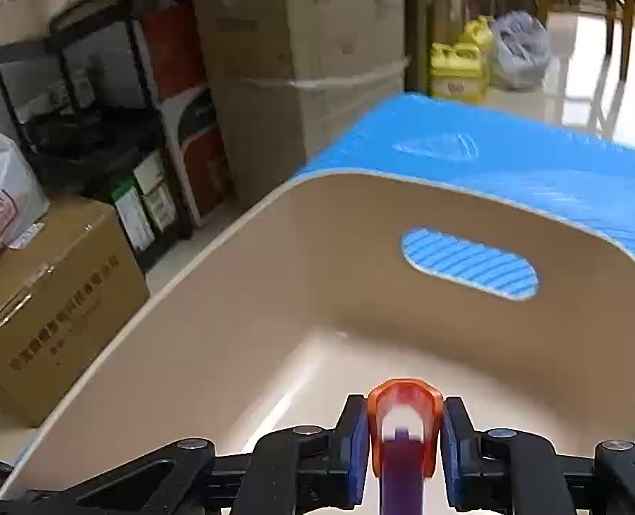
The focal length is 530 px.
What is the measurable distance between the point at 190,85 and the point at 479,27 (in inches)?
37.96

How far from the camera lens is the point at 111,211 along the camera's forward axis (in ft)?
3.130

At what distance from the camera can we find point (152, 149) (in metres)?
1.075

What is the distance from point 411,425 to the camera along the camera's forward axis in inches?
4.46

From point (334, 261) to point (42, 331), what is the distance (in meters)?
0.752

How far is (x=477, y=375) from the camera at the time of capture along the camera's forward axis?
1.017 feet

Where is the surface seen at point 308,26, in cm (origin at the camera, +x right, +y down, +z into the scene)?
(-2.8, -41.2, 88.0)

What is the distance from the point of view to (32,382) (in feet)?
2.787

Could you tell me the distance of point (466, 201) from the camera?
10.43 inches

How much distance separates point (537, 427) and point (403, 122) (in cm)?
38.9

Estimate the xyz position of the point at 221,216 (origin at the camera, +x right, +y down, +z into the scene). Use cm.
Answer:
(-23.5, -10.0, 126.7)

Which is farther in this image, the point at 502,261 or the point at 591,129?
the point at 591,129

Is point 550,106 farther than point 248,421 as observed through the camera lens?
Yes

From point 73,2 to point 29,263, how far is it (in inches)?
18.38

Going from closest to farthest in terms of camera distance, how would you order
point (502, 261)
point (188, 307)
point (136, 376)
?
point (136, 376) < point (188, 307) < point (502, 261)

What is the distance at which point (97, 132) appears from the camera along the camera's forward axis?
997 mm

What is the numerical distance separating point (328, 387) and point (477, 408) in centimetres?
9.3

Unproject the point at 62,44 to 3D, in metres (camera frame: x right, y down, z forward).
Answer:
(-0.449, -0.364, 0.776)

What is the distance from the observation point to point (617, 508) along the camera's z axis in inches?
2.58

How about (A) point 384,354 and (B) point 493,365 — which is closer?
(B) point 493,365

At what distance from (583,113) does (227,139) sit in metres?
1.142

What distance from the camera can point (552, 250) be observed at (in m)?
0.247

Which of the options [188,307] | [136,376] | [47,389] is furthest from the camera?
[47,389]
